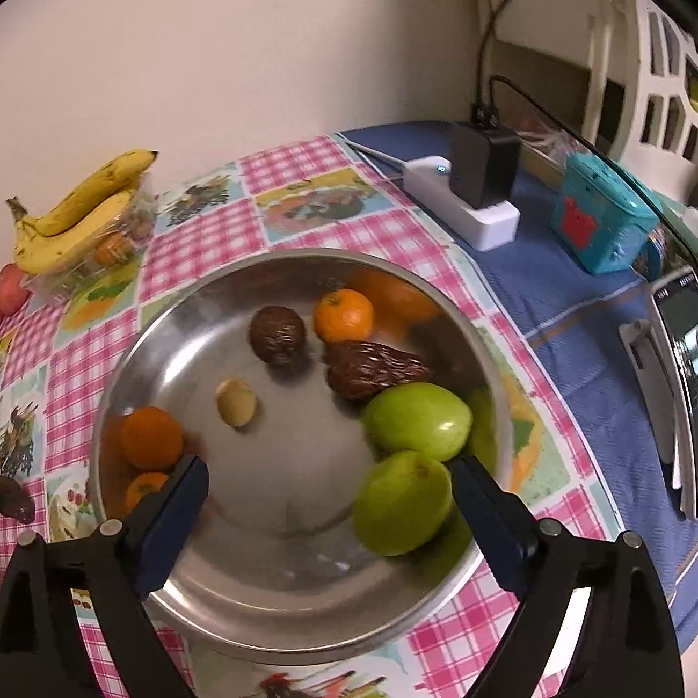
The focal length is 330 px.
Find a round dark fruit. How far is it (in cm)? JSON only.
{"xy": [276, 333], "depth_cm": 18.7}
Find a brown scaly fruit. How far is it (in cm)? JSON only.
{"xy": [372, 368], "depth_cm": 16.8}
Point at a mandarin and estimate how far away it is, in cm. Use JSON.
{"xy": [344, 316], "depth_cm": 18.3}
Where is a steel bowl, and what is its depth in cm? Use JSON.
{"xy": [275, 606], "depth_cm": 13.4}
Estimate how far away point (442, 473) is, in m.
0.122
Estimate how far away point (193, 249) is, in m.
0.276
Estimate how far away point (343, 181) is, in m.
0.308
